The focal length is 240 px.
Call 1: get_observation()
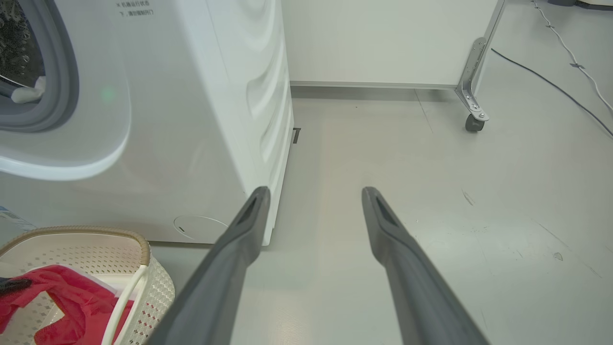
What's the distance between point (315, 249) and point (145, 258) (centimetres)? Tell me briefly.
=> Roughly 30.2 cm.
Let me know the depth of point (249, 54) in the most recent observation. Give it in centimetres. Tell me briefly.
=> Roughly 35.7 cm from the viewpoint.
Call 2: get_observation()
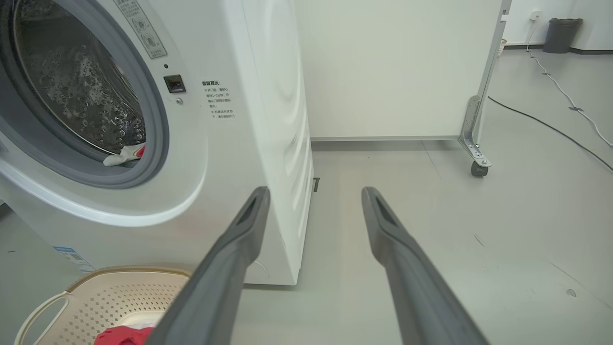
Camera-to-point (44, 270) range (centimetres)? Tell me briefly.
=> Roughly 65.4 cm from the viewpoint.
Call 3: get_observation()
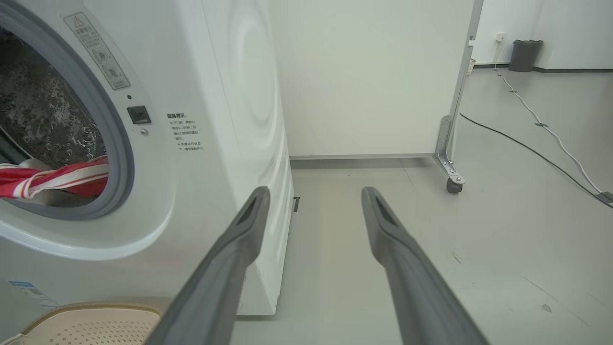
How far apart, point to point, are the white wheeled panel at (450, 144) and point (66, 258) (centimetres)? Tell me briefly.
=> They're about 113.9 cm apart.
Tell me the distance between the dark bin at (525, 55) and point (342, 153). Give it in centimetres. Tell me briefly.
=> It comes to 265.6 cm.
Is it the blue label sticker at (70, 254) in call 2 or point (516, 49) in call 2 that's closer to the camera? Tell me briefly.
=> It's the blue label sticker at (70, 254) in call 2.
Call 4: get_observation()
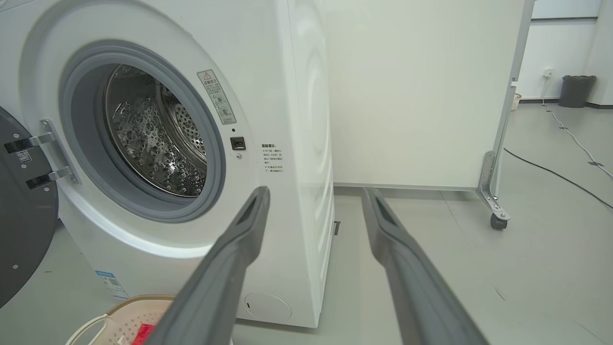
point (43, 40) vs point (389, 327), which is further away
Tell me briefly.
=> Point (389, 327), I'd say.
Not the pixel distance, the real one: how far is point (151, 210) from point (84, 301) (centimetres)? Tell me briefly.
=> Roughly 48.5 cm in a straight line.
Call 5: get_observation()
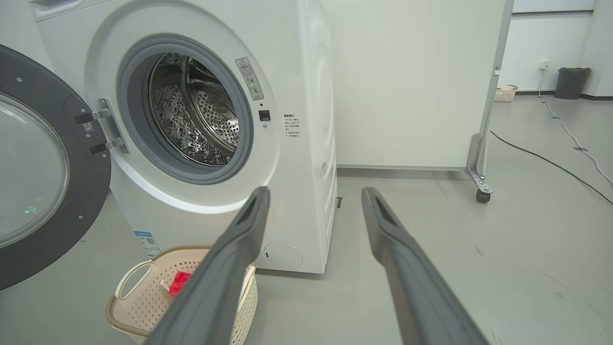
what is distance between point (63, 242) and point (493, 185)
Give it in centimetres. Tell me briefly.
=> Close to 146.5 cm.
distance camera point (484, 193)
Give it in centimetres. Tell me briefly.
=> Its depth is about 88.0 cm.
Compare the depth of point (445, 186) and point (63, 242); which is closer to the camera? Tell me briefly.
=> Point (63, 242), it seems.
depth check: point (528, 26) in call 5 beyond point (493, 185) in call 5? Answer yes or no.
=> Yes
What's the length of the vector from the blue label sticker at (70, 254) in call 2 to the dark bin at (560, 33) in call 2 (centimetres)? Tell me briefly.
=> Roughly 365.9 cm.
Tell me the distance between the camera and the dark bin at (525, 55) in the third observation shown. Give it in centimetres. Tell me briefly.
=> Estimated at 220.8 cm.
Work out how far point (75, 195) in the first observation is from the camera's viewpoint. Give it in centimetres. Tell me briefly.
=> Roughly 37.7 cm.
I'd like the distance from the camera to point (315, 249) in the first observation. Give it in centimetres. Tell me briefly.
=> The depth is 49.8 cm.
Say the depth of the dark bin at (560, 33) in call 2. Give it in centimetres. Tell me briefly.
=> About 202.3 cm from the camera.
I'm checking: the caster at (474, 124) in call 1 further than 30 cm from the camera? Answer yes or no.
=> Yes
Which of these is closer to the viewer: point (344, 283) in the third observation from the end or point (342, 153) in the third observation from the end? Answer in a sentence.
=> I'd say point (344, 283) in the third observation from the end.
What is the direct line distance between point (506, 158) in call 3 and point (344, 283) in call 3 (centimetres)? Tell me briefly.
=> About 97.6 cm, straight-line.
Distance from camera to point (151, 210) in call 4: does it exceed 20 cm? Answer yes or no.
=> Yes
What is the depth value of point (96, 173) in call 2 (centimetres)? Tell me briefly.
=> Close to 41.3 cm.
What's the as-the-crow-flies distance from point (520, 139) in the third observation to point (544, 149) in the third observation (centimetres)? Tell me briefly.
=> Best guess: 12.2 cm.
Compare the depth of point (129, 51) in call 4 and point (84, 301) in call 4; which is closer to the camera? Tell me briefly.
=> That would be point (129, 51) in call 4.
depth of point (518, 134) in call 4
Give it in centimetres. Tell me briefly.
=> Close to 165.4 cm.
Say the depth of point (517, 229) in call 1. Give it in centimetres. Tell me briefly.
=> Its depth is about 50.3 cm.
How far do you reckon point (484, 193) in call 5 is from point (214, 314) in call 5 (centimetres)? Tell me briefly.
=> Straight line: 108.9 cm.
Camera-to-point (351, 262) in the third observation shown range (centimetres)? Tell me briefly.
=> It's about 63.1 cm away.
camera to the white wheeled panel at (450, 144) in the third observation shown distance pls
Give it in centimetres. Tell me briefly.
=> Around 89.5 cm.
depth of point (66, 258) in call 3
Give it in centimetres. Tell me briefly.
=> I'd estimate 40.7 cm.
